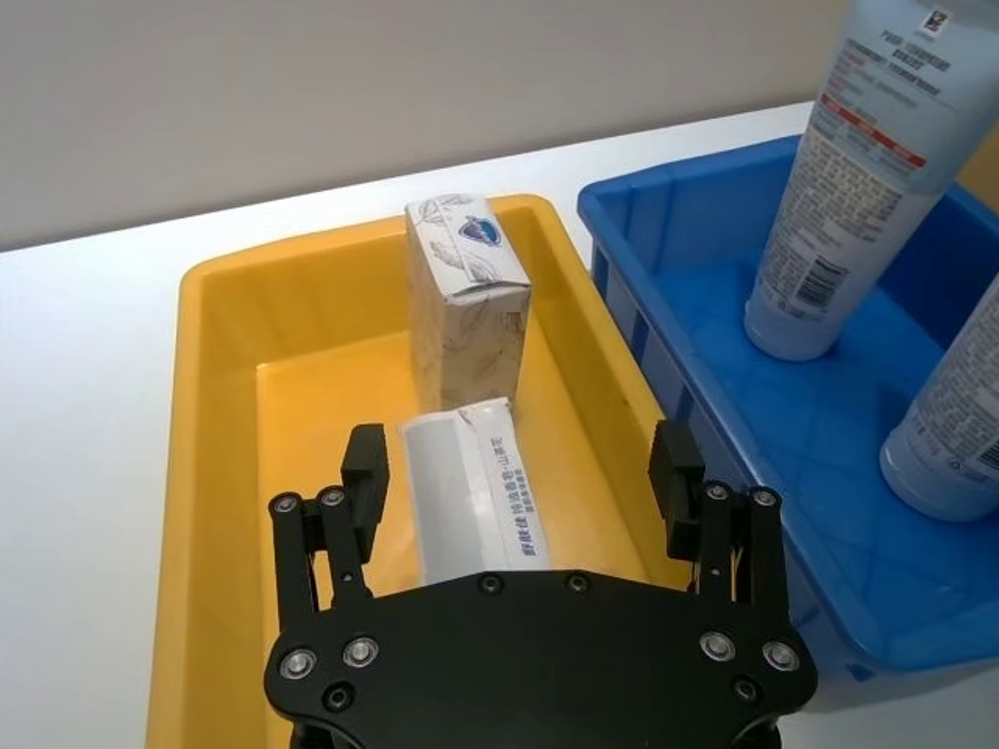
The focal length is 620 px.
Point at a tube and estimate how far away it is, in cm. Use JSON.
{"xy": [907, 105], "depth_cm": 21.4}
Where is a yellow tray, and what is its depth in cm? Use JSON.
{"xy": [292, 336], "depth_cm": 33.0}
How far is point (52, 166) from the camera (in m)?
0.362
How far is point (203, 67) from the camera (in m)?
0.334
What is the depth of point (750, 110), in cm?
48.3
